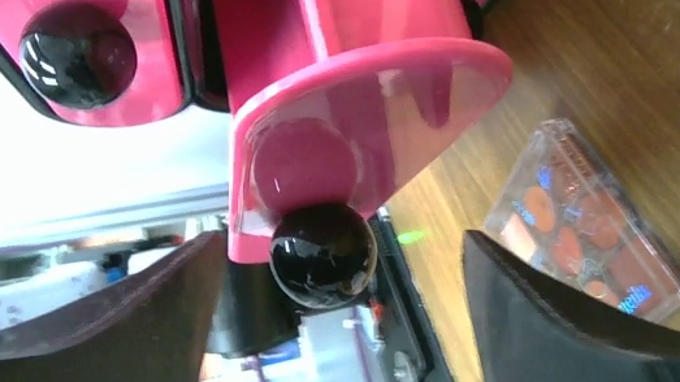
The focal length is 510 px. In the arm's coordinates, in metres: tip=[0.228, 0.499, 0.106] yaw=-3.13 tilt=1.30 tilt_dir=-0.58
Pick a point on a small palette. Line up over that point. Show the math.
Small palette: pixel (563, 217)
Going straight down, the gripper lands at: (569, 208)
Error right in the image ≈ -0.003 m
Error up in the image ≈ -0.005 m
Image right, in the arm's axes = (cos(yaw), sin(yaw)) = (cos(-3.13), sin(-3.13)) = (-1.000, -0.012)
Image up, in the arm's axes = (-sin(yaw), cos(yaw)) = (0.012, -1.000)
Move = error right * image right + error up * image up = -0.003 * (-1.000, -0.012) + (-0.005) * (0.012, -1.000) = (0.003, 0.005) m
New position = tip + move = (0.228, 0.499) + (0.003, 0.005) = (0.231, 0.504) m
Distance to move = sqrt(0.003^2 + 0.005^2) = 0.006 m
Lined up before the move (within 0.02 m)? 0.006 < 0.02, so yes
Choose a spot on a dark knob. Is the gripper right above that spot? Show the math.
Dark knob: pixel (324, 247)
Going straight down, the gripper lands at: (569, 208)
Error right in the image ≈ 0.012 m, after correcting for the viewing angle (in raw pixels, the point is left of the landing spot)
Error up in the image ≈ 0.005 m, after correcting for the viewing angle (in raw pixels, the point is below the landing spot)
Image right, in the arm's axes = (cos(yaw), sin(yaw)) = (cos(-3.13), sin(-3.13)) = (-1.000, -0.012)
Image up, in the arm's axes = (-sin(yaw), cos(yaw)) = (0.012, -1.000)
Move = error right * image right + error up * image up = 0.012 * (-1.000, -0.012) + 0.005 * (0.012, -1.000) = (-0.012, -0.005) m
New position = tip + move = (0.228, 0.499) + (-0.012, -0.005) = (0.216, 0.494) m
Distance to move = sqrt((-0.012)^2 + (-0.005)^2) = 0.013 m
Lined up (within 0.02 m)? 0.013 < 0.02, so yes
